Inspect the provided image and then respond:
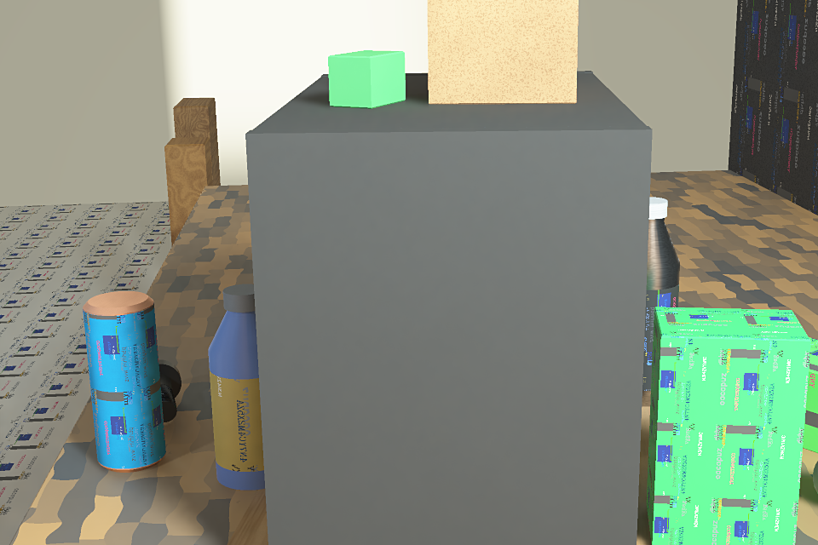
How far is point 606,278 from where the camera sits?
0.647m

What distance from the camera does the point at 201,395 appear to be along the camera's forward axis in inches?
41.13

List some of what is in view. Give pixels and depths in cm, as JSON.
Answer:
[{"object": "block", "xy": [366, 78], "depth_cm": 73.1}, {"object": "can", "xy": [124, 381], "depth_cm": 86.6}]

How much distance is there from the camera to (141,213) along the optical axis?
16.917 feet

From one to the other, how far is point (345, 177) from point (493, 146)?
8.4 centimetres

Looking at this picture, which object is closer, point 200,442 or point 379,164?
point 379,164

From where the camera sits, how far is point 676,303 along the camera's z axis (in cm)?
98.6

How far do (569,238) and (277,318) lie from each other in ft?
0.572

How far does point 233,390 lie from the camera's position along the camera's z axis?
835 mm

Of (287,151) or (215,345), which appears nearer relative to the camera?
(287,151)

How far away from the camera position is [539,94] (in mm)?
743

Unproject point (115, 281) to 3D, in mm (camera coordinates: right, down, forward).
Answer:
(-1041, 32, 4054)

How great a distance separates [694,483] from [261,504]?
1.010 feet

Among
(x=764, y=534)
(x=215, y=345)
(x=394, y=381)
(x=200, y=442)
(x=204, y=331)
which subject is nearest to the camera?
(x=394, y=381)

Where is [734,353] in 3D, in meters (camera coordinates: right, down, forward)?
(0.204, 0.051, 0.716)

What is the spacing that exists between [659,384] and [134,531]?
37.4cm

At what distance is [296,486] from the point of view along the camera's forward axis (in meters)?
0.692

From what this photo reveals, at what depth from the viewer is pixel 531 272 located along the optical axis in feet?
2.129
